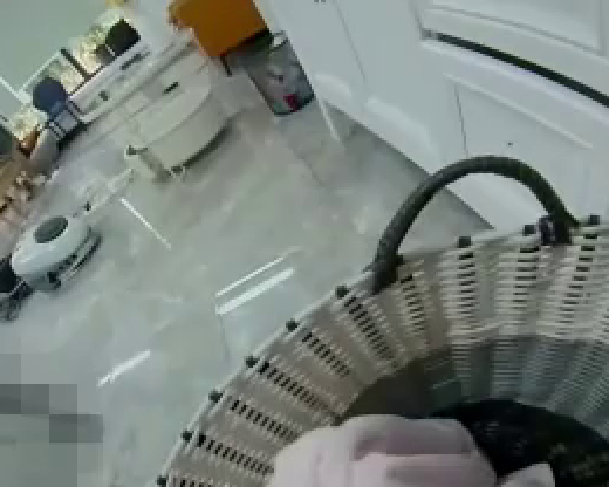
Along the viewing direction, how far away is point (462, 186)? 0.594 m
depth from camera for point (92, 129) 3.848 m
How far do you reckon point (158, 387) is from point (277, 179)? 0.773 m
